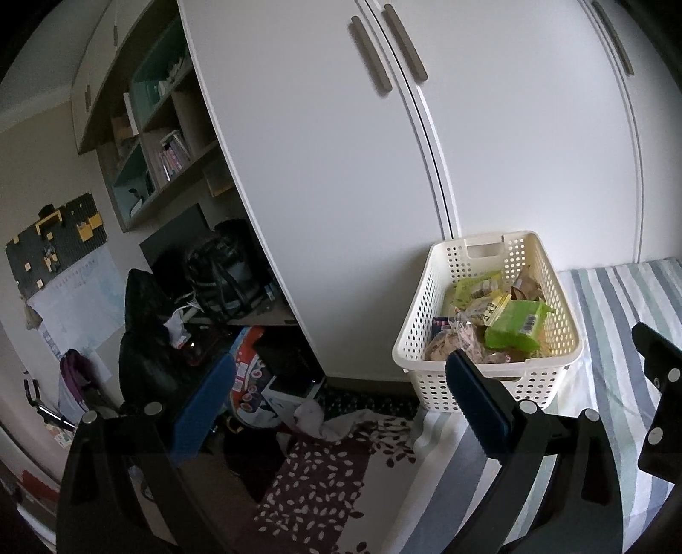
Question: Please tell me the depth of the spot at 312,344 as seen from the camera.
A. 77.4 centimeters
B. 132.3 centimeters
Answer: A.

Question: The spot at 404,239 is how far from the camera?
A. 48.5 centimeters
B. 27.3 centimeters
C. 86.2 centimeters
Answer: A.

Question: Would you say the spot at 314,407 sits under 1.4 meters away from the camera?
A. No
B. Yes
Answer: B.

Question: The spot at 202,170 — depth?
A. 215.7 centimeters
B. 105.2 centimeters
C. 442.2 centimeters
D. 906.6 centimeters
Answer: B.

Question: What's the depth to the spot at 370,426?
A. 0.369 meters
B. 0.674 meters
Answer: B.

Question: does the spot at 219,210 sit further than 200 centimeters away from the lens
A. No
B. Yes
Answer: A.

